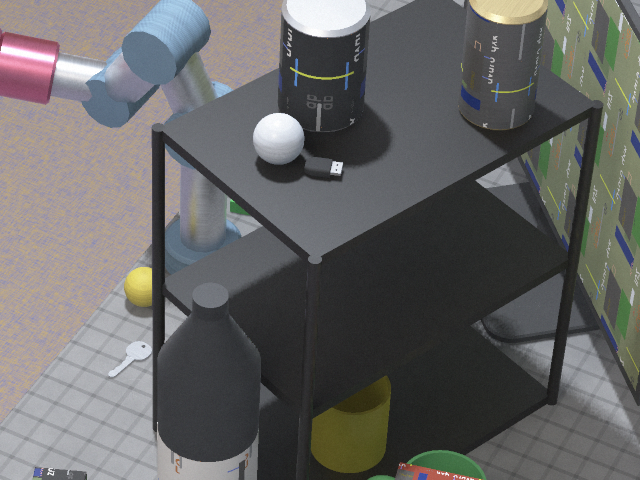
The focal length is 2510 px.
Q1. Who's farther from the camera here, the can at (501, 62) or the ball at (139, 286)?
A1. The ball.

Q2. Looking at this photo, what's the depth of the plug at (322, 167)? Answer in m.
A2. About 2.08 metres.

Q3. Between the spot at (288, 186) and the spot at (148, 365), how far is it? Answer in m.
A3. About 0.42 metres.

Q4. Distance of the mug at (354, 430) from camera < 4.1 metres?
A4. Yep.

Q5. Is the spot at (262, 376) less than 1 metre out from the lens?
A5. Nope.

